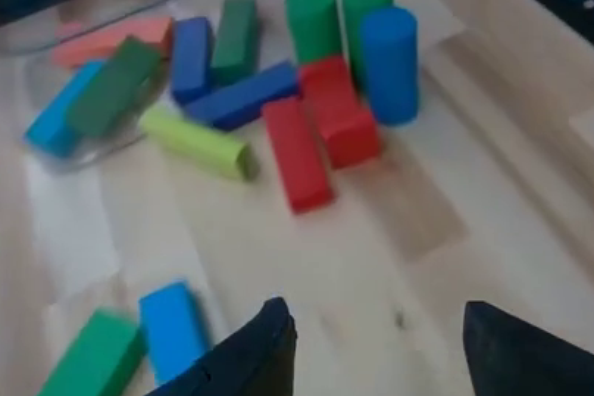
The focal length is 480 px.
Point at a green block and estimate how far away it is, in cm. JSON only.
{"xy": [100, 361], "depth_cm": 22.1}
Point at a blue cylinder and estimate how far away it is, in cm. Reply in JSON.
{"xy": [387, 27], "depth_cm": 24.3}
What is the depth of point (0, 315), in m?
0.26
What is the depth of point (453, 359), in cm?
21.4
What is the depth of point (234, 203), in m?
0.28
